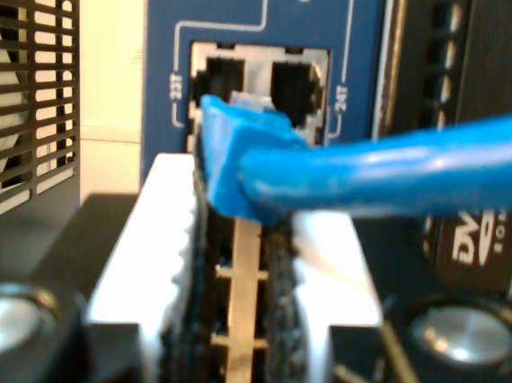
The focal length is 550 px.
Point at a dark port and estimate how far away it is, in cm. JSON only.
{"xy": [296, 91], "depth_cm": 10.8}
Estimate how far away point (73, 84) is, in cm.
52.2
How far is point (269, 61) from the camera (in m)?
0.105
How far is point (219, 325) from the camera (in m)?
0.117
